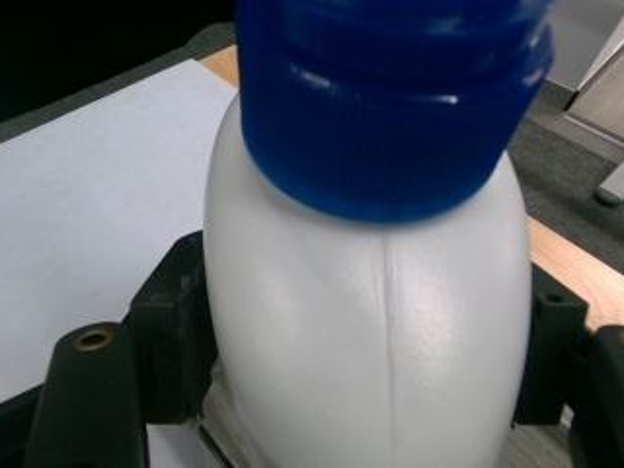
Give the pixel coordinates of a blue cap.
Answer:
(383, 143)

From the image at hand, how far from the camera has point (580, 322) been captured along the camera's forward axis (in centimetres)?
7.4

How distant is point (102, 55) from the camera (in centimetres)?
132.4

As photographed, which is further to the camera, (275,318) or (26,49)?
(26,49)

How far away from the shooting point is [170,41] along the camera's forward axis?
4.784 feet

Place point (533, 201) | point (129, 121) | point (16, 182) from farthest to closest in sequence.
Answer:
1. point (533, 201)
2. point (129, 121)
3. point (16, 182)

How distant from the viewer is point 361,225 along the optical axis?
2.67 inches

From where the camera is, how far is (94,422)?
51 millimetres

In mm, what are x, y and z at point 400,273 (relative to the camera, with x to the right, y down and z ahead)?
(13, 6, 64)

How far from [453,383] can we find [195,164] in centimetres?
31.9

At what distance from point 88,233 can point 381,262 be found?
0.962 ft

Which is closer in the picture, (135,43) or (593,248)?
(593,248)

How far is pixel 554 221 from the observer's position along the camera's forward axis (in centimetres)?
116.7

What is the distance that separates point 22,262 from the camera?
28.4 cm

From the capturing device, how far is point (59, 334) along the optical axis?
0.839 feet

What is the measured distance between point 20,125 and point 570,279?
1506mm

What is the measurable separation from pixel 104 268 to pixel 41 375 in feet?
0.248

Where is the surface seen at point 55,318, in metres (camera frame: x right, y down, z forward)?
(-0.163, 0.054, 0.262)
